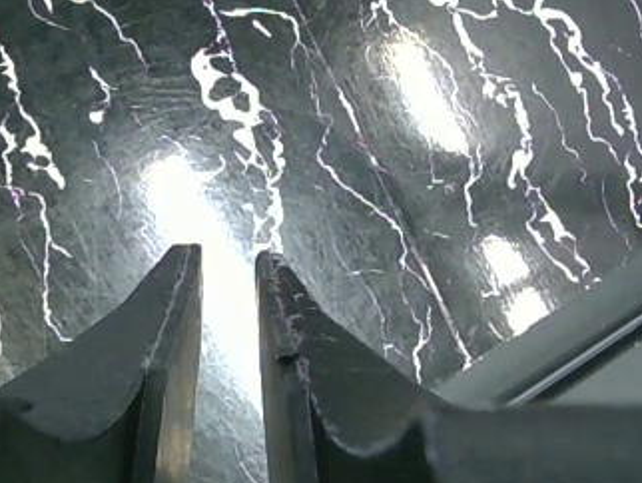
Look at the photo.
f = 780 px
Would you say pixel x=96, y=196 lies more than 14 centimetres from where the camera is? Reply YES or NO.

YES

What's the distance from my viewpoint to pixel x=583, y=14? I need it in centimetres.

43.0

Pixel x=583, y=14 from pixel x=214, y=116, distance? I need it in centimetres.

21.4

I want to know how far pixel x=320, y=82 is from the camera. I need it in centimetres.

38.2

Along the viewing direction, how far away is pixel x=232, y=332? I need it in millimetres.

373

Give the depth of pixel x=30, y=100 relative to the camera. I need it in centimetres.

33.7

